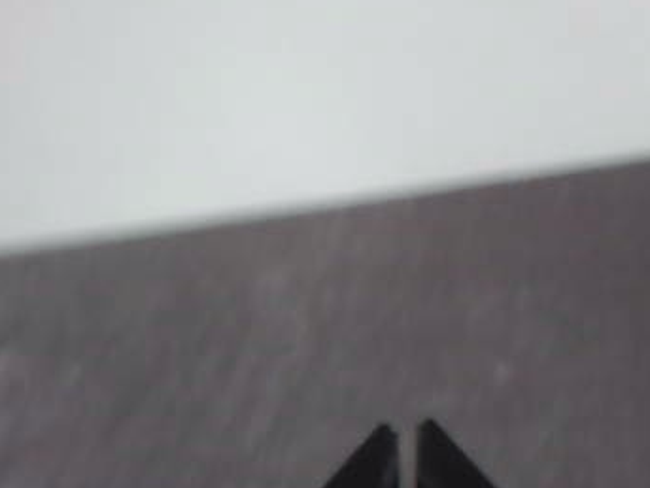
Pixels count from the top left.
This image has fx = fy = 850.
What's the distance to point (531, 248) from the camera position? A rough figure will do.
Approx. 66cm
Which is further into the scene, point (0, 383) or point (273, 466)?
Point (0, 383)
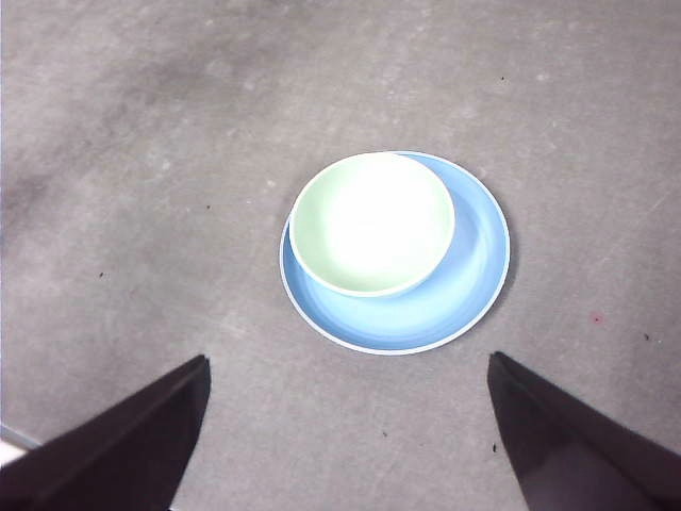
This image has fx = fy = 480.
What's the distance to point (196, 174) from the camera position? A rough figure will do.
Approx. 52cm
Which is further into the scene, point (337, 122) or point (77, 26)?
Point (77, 26)
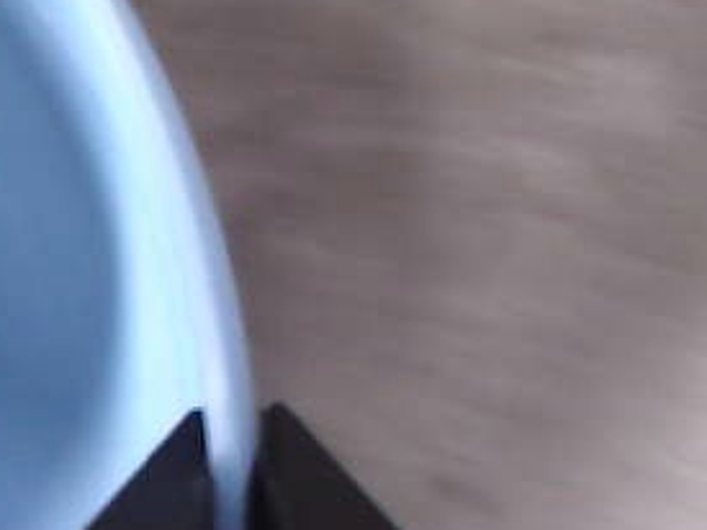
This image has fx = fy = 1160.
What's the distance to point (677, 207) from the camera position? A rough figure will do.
Approx. 20cm
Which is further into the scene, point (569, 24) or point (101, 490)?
Point (569, 24)
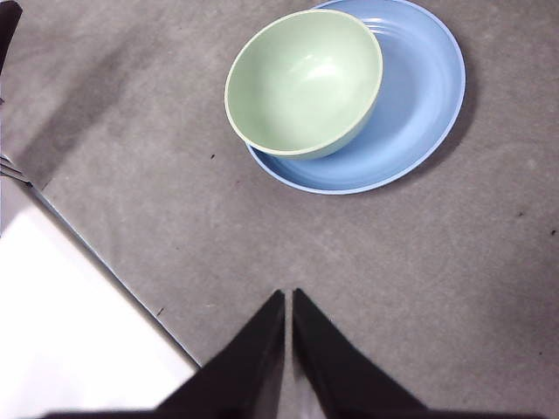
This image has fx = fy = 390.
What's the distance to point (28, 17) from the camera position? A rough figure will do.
Approx. 57cm
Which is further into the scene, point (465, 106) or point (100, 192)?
Point (100, 192)
